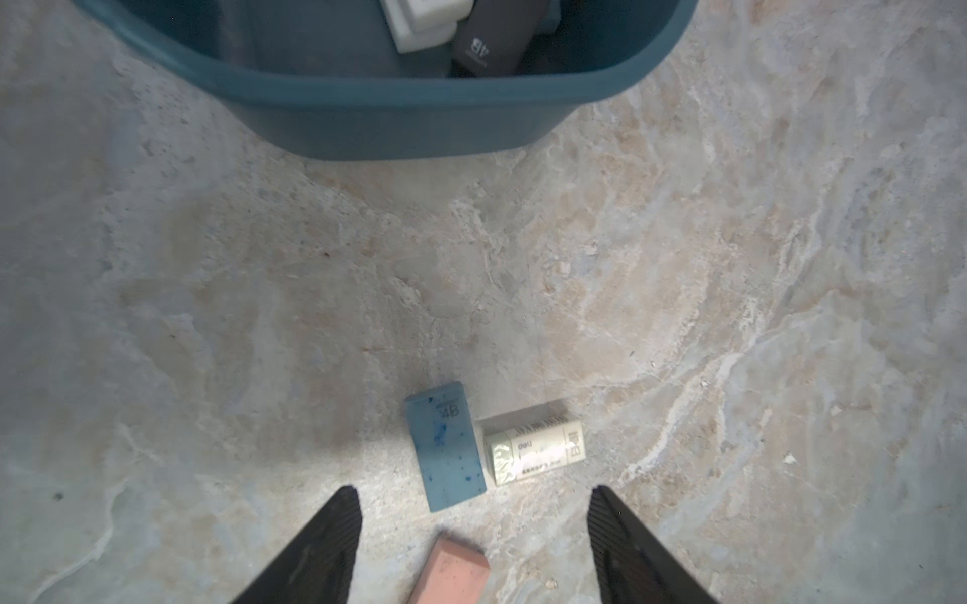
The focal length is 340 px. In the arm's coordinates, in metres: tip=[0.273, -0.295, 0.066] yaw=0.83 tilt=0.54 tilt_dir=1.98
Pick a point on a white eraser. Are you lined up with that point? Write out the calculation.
White eraser: pixel (534, 444)
Going straight down, the gripper lands at: (451, 441)
Error right in the picture ≈ 0.035 m
Error up in the picture ≈ -0.004 m
Picture right, in the arm's axes = (cos(yaw), sin(yaw)) = (cos(0.83), sin(0.83)) = (0.675, 0.738)
Picture up, in the arm's axes = (-sin(yaw), cos(yaw)) = (-0.738, 0.675)
Move = error right × picture right + error up × picture up = 0.035 × (0.675, 0.738) + (-0.004) × (-0.738, 0.675) = (0.027, 0.023) m
New position = tip + move = (0.273, -0.295) + (0.027, 0.023) = (0.300, -0.272) m
Length of the move = √(0.027² + 0.023²) = 0.035 m
Lined up (within 0.02 m)? 0.035 ≥ 0.02, so no
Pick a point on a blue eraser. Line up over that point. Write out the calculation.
Blue eraser: pixel (444, 444)
Going straight down, the gripper lands at: (451, 441)
Error right in the picture ≈ -0.003 m
Error up in the picture ≈ -0.001 m
Picture right, in the arm's axes = (cos(yaw), sin(yaw)) = (cos(0.83), sin(0.83)) = (0.675, 0.738)
Picture up, in the arm's axes = (-sin(yaw), cos(yaw)) = (-0.738, 0.675)
Move = error right × picture right + error up × picture up = -0.003 × (0.675, 0.738) + (-0.001) × (-0.738, 0.675) = (-0.001, -0.003) m
New position = tip + move = (0.273, -0.295) + (-0.001, -0.003) = (0.272, -0.298) m
Length of the move = √((-0.001)² + (-0.003)²) = 0.003 m
Lined up before moving (within 0.02 m)? 0.003 < 0.02, so yes
